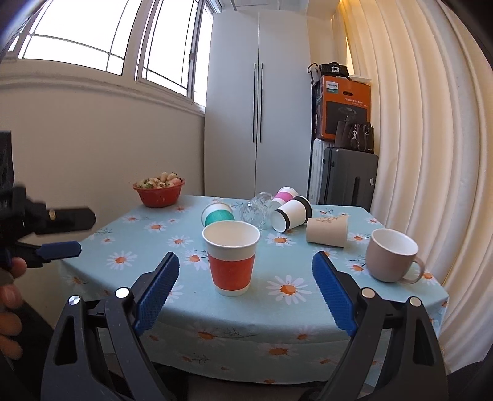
<question>To reach the red bowl at (151,196) from the image centre, should the gripper move towards or away from the image's left edge?</question>
<answer>towards</answer>
<question>If air were blown at the red bowl at (151,196) from the photo's middle outward, which way would the red bowl at (151,196) be pushed, left or right?</question>
<answer>left</answer>
<question>From the camera's view, is it untrue that the red-banded white paper cup at (231,241) is not to the left of the beige cup at (391,251)?</question>
<answer>yes</answer>
<question>Which appears later when sweeping across the photo from left to right, the beige cup at (391,251) or the red-banded white paper cup at (231,241)?</question>
<answer>the beige cup</answer>
